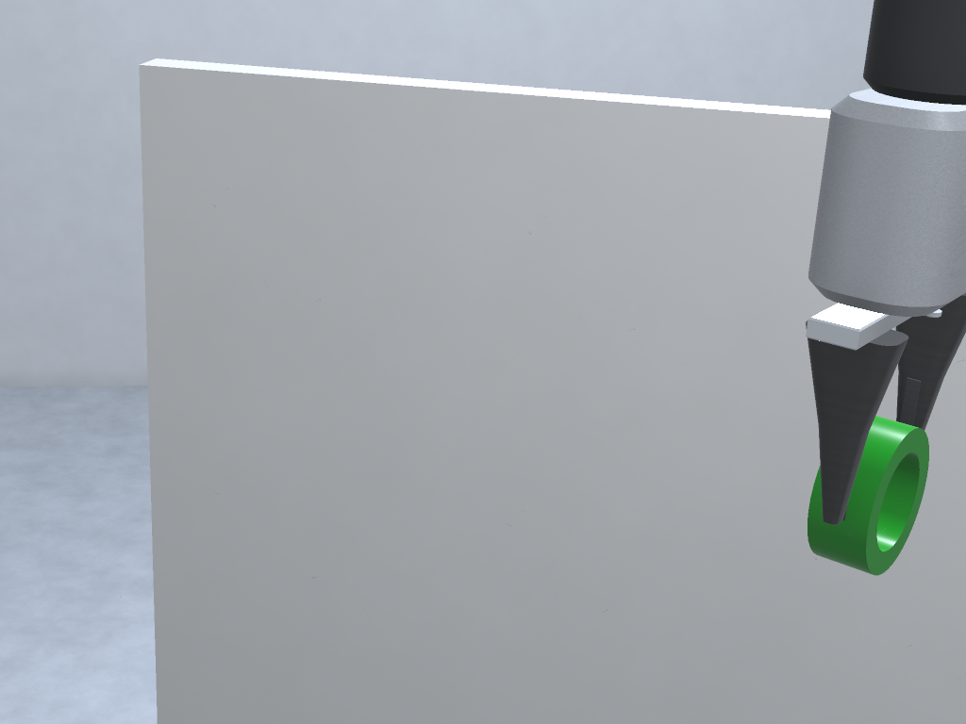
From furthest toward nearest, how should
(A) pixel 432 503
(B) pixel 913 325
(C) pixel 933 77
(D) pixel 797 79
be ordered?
1. (D) pixel 797 79
2. (A) pixel 432 503
3. (B) pixel 913 325
4. (C) pixel 933 77

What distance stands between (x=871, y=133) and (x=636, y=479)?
256 millimetres

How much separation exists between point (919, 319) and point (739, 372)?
0.14 m

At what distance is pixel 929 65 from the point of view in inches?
14.73

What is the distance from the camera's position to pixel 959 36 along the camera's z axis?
370 millimetres

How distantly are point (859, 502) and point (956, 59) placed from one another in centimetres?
13.0

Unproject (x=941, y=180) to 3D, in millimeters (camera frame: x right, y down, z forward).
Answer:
(121, -48, 369)

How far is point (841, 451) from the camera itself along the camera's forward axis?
1.315 ft

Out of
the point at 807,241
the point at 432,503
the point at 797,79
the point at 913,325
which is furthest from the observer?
the point at 797,79

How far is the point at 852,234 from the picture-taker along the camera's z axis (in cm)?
38.2

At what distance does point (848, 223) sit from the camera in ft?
1.25

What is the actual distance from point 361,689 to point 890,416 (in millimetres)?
270

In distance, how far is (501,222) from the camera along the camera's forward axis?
57.0 centimetres

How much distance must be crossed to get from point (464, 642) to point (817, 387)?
0.942 ft

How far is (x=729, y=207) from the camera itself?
0.56 meters

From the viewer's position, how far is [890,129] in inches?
14.52

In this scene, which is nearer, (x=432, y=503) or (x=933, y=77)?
(x=933, y=77)

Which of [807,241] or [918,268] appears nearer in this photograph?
[918,268]

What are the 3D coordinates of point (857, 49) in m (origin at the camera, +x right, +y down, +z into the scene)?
(0.772, -0.645, 2.896)

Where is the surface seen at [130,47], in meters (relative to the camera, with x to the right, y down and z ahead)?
(-0.669, -0.598, 2.667)

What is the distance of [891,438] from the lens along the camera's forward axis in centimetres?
42.1

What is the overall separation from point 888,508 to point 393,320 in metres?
0.23

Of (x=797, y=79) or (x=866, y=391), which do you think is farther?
(x=797, y=79)
